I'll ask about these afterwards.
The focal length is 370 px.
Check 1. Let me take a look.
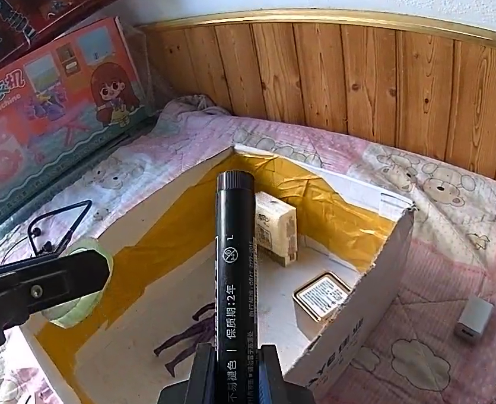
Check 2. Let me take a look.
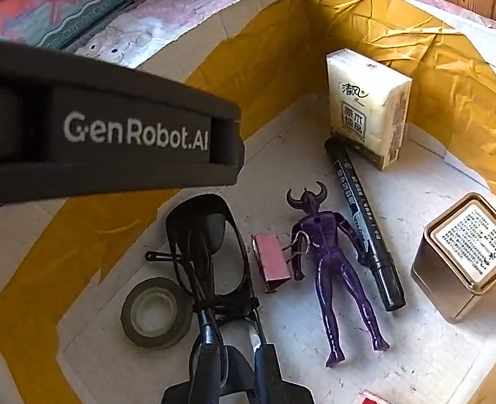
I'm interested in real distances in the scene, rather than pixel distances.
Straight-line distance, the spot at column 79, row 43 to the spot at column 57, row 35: 8.5 cm.
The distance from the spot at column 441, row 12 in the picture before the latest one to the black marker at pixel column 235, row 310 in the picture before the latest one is 51.8 cm.
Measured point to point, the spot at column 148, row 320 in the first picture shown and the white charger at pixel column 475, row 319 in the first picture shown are 35.2 cm apart.
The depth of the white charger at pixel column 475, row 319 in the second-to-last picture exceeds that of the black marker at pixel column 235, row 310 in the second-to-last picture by 18.5 cm.
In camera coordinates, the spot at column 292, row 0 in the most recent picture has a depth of 22.9 cm.
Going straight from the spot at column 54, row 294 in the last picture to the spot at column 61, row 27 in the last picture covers 55.9 cm.
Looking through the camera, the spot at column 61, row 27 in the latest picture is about 55.0 cm away.
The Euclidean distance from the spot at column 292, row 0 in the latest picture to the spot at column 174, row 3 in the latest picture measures 36.9 cm.
